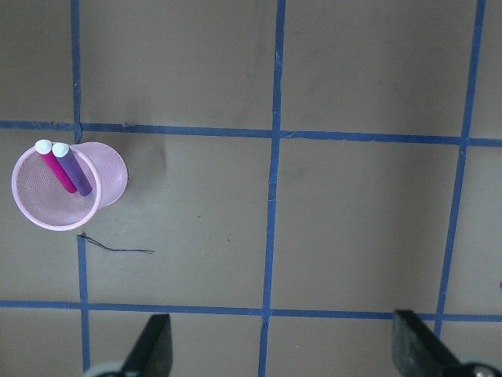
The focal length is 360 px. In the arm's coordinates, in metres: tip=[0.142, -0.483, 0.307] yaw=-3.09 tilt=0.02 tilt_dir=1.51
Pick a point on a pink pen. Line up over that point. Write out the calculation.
Pink pen: pixel (42, 145)
Going straight down, the gripper lands at: (263, 206)
Offset right in the image ≈ -0.210 m
Offset up in the image ≈ 0.081 m
Image right, in the arm's axes = (cos(yaw), sin(yaw)) = (cos(-3.09), sin(-3.09)) = (-0.999, -0.052)
Image up, in the arm's axes = (-sin(yaw), cos(yaw)) = (0.052, -0.999)
Move = offset right × image right + offset up × image up = -0.210 × (-0.999, -0.052) + 0.081 × (0.052, -0.999) = (0.214, -0.070) m
Target = tip + move = (0.142, -0.483) + (0.214, -0.070) = (0.356, -0.553) m
Distance to move = √(0.214² + (-0.070)²) = 0.225 m
Already lined up (within 0.02 m)? 0.225 ≥ 0.02, so no
